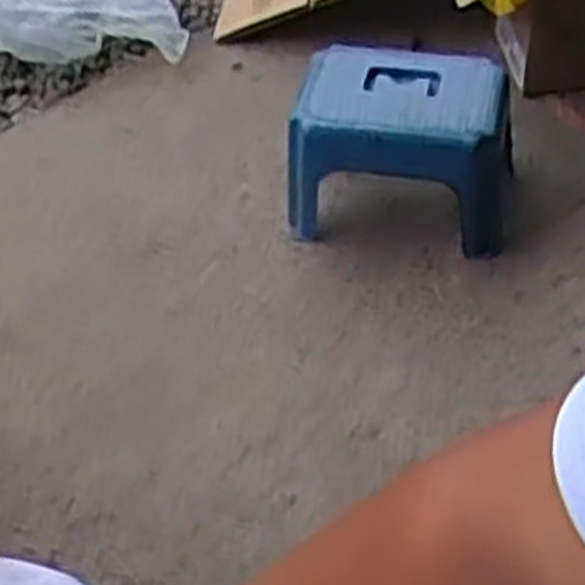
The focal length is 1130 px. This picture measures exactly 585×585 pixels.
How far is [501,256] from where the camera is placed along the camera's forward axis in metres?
1.490

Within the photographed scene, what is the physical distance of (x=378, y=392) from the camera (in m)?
1.343

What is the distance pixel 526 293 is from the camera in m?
1.433

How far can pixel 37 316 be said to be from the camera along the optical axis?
1453mm

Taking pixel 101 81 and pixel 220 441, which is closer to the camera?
pixel 220 441

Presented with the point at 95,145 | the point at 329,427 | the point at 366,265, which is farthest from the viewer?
the point at 95,145

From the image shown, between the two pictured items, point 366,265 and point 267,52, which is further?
point 267,52

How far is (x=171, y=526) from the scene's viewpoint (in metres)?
1.233

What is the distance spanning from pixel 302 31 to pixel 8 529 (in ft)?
2.923

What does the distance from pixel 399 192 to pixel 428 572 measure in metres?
1.094

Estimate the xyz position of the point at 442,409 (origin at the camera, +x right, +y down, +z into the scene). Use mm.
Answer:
(176, 137, 1314)

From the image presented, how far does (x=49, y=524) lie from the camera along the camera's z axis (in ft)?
4.073

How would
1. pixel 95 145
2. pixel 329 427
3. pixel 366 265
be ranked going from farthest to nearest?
pixel 95 145 > pixel 366 265 > pixel 329 427

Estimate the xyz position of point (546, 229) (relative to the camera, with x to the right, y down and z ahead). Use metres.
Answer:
(0.347, -0.087, 1.528)

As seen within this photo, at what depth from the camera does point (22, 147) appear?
5.416 feet

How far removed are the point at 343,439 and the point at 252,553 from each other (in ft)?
0.647

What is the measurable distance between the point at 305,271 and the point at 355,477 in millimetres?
326

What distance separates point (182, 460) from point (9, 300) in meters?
0.330

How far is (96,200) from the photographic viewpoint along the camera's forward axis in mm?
1577

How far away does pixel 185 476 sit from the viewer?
4.325ft

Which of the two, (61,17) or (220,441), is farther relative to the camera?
(61,17)

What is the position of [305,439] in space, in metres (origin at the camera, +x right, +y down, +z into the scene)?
(0.015, 0.170, 1.302)

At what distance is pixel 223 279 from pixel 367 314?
20.1 centimetres
